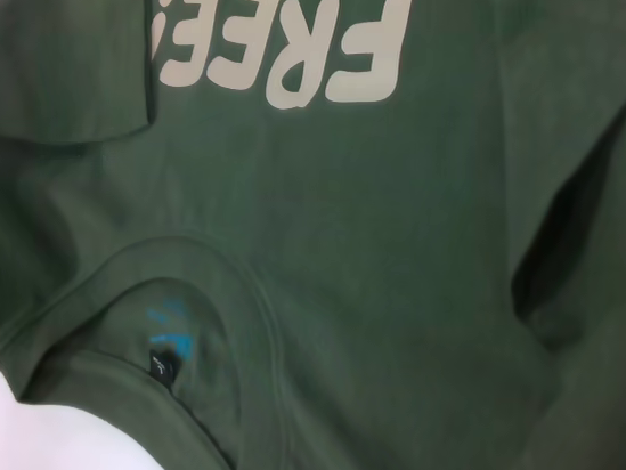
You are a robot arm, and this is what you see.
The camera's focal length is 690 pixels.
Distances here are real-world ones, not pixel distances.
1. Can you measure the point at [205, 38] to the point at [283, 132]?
80 mm.
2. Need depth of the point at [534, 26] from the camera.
220 mm.
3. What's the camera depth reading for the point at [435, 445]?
224 mm.
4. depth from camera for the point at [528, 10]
222 mm.
